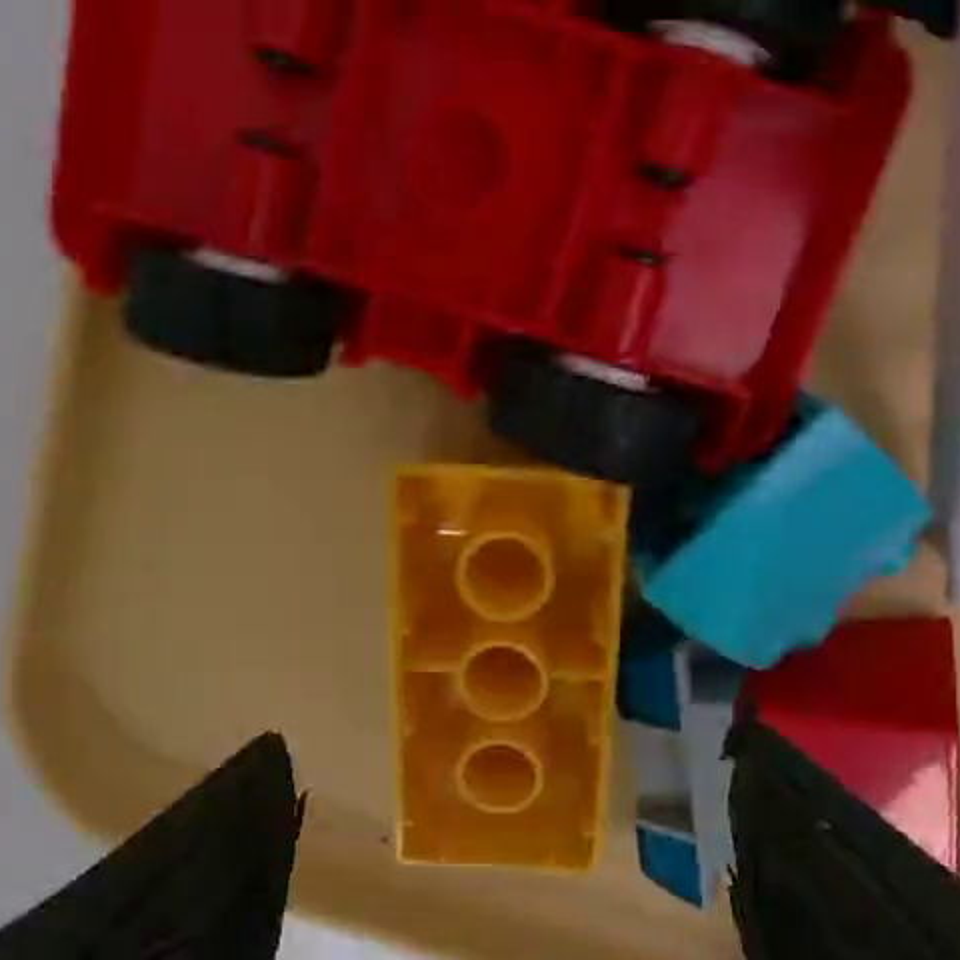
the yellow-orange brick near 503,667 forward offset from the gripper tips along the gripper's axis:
23 millimeters.
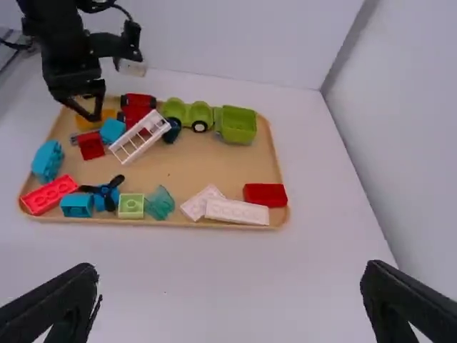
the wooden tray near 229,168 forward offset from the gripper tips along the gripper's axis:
369 millimeters.
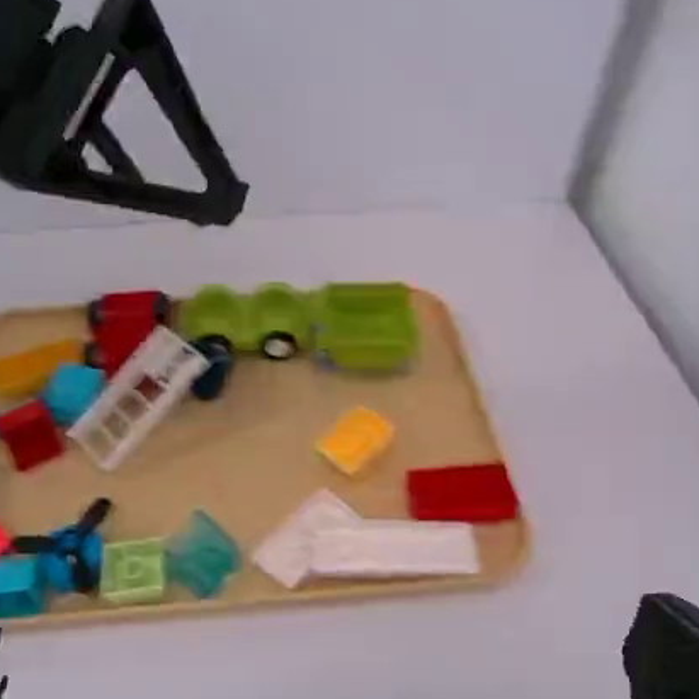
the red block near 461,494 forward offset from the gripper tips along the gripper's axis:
271 millimeters.
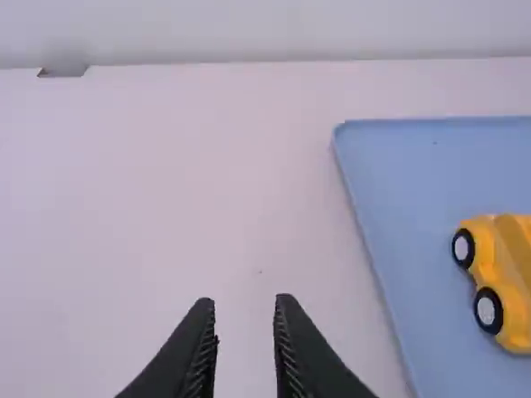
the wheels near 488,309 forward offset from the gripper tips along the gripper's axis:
98 millimeters.
